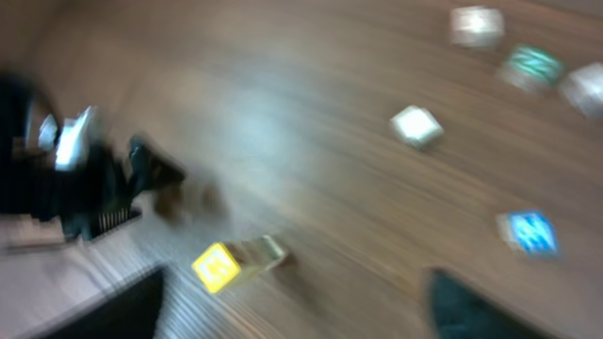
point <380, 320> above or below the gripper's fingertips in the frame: below
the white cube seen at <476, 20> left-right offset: right by 20.5 cm
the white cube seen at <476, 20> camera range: 35.3 cm
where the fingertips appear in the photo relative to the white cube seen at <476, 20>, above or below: below
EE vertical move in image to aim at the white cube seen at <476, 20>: up
